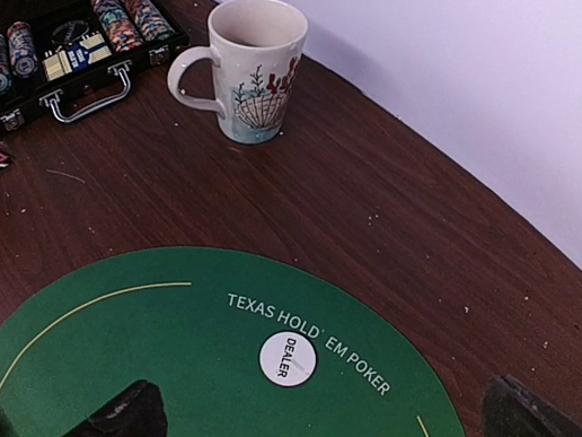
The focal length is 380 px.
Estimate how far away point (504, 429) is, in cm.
7.8
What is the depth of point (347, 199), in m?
0.406
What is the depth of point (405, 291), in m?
0.362
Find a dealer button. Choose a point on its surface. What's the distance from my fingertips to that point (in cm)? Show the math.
Where the fingertips would meet: at (323, 407), depth ≈ 9.2 cm
Dealer button: at (288, 358), depth ≈ 30.4 cm
Ahead = object depth - fingertip depth = 30.4 - 9.2 = 21.2 cm
Right of the fingertips ≈ -2.6 cm
Down from the fingertips ≈ 7.8 cm
Distance = sqrt(ahead^2 + right^2 + down^2) = sqrt(21.2^2 + (-2.6)^2 + 7.8^2) = 22.7 cm
